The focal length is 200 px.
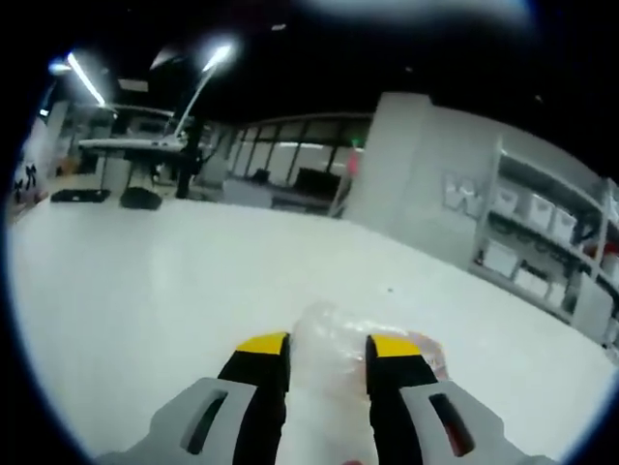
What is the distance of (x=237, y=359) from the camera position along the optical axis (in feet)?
0.24

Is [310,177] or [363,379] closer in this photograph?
[363,379]

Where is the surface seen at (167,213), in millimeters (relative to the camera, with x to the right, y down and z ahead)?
(-296, -52, 314)

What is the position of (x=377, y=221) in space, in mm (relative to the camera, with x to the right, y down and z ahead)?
(743, -248, 2601)

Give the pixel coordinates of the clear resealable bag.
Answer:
(327, 363)

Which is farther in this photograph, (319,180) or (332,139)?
(332,139)

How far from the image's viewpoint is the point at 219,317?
0.14m

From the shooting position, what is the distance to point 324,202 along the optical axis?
8.676 feet

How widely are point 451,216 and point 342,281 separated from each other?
2.47m

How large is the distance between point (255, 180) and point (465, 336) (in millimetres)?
2518

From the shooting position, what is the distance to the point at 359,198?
2.73 meters

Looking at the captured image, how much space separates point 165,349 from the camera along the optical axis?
84 mm

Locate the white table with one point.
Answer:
(145, 281)

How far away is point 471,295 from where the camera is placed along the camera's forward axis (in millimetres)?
391

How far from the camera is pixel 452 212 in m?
2.18

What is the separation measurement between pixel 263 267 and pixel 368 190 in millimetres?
2613

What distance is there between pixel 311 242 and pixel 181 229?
26.3 cm

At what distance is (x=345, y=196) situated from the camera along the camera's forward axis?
2.80 meters
